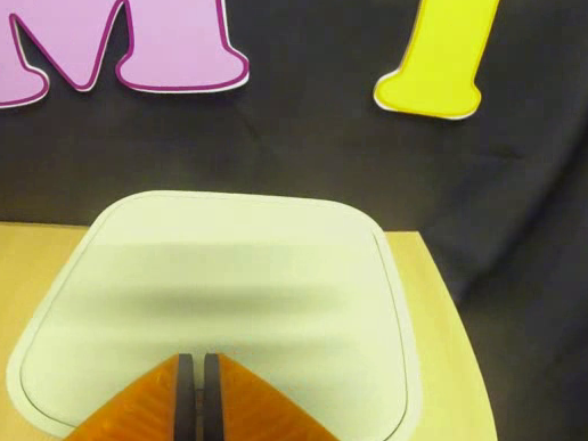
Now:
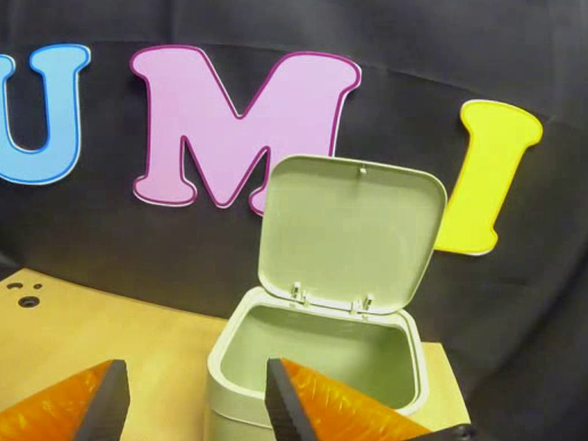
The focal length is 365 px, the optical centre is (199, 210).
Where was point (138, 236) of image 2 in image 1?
[9, 152]
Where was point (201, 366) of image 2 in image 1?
hidden
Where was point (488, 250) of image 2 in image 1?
[469, 112]
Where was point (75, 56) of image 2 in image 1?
out of view
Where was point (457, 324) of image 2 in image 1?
[437, 207]
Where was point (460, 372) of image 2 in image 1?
[447, 267]
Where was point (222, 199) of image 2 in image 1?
[82, 80]
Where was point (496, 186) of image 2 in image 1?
[471, 28]
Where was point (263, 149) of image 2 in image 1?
[119, 2]
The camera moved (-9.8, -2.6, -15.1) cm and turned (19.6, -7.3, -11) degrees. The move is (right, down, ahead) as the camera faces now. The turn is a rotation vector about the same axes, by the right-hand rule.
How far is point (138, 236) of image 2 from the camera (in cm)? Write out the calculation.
Same point in image 1: (9, 152)
Lens distortion: too large to triangulate
Estimated depth ≈ 68.7 cm
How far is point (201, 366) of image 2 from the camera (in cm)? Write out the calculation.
Same point in image 1: hidden, so can't triangulate
Estimated depth ≈ 60.9 cm
